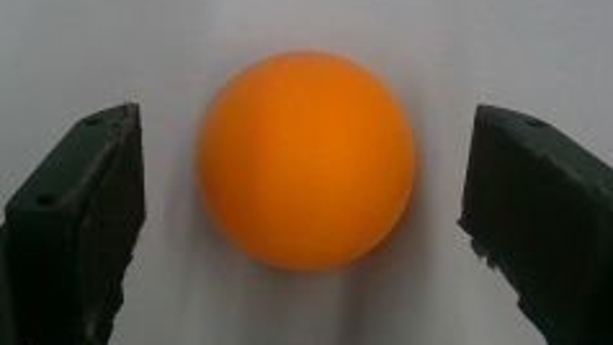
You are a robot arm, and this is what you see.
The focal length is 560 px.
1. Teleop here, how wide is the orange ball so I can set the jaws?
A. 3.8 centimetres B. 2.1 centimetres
A
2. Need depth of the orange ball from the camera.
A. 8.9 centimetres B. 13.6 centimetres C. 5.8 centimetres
A
